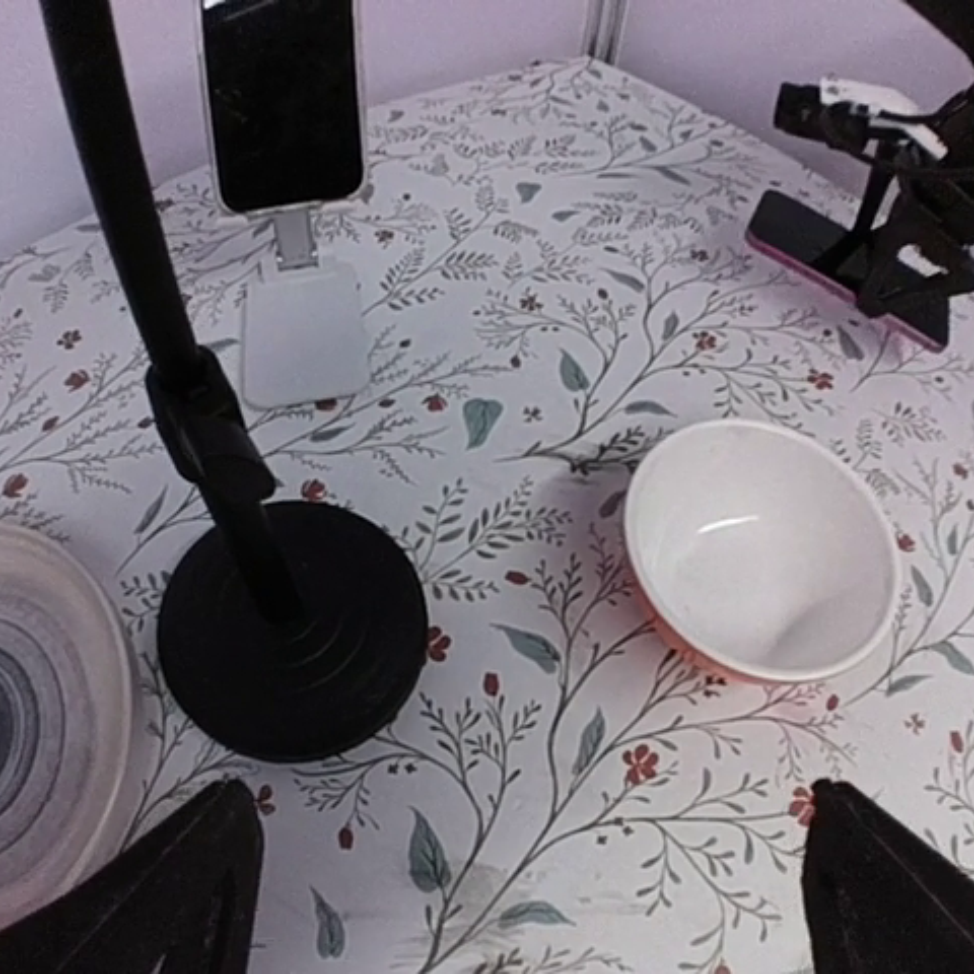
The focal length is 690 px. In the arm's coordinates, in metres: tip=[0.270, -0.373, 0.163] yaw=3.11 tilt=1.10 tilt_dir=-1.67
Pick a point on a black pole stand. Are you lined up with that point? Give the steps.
Black pole stand: at (293, 613)
Where the gripper would land, going straight down: (476, 885)
Offset right in the image ≈ -0.074 m
Offset up in the image ≈ 0.094 m
Image right, in the arm's axes = (cos(yaw), sin(yaw)) = (cos(3.11), sin(3.11)) = (-1.000, 0.032)
Image up, in the arm's axes = (-sin(yaw), cos(yaw)) = (-0.032, -1.000)
Move = offset right * image right + offset up * image up = -0.074 * (-1.000, 0.032) + 0.094 * (-0.032, -1.000) = (0.071, -0.096) m
New position = tip + move = (0.270, -0.373) + (0.071, -0.096) = (0.341, -0.469) m
Distance to move = sqrt(0.071^2 + (-0.096)^2) = 0.119 m
Lined up (within 0.02 m)? 0.119 >= 0.02, so no
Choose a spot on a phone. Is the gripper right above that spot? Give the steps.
Phone: at (283, 82)
Where the gripper would land, going straight down: (476, 885)
Offset right in the image ≈ -0.111 m
Offset up in the image ≈ 0.290 m
Image right, in the arm's axes = (cos(yaw), sin(yaw)) = (cos(3.11), sin(3.11)) = (-1.000, 0.032)
Image up, in the arm's axes = (-sin(yaw), cos(yaw)) = (-0.032, -1.000)
Move = offset right * image right + offset up * image up = -0.111 * (-1.000, 0.032) + 0.290 * (-0.032, -1.000) = (0.102, -0.294) m
New position = tip + move = (0.270, -0.373) + (0.102, -0.294) = (0.372, -0.667) m
Distance to move = sqrt(0.102^2 + (-0.294)^2) = 0.311 m
Lined up (within 0.02 m)? 0.311 >= 0.02, so no
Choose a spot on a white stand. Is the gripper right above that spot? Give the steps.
White stand: at (305, 343)
Where the gripper would land, going straight down: (476, 885)
Offset right in the image ≈ -0.103 m
Offset up in the image ≈ 0.256 m
Image right, in the arm's axes = (cos(yaw), sin(yaw)) = (cos(3.11), sin(3.11)) = (-1.000, 0.032)
Image up, in the arm's axes = (-sin(yaw), cos(yaw)) = (-0.032, -1.000)
Move = offset right * image right + offset up * image up = -0.103 * (-1.000, 0.032) + 0.256 * (-0.032, -1.000) = (0.095, -0.259) m
New position = tip + move = (0.270, -0.373) + (0.095, -0.259) = (0.365, -0.632) m
Distance to move = sqrt(0.095^2 + (-0.259)^2) = 0.276 m
Lined up (within 0.02 m)? 0.276 >= 0.02, so no
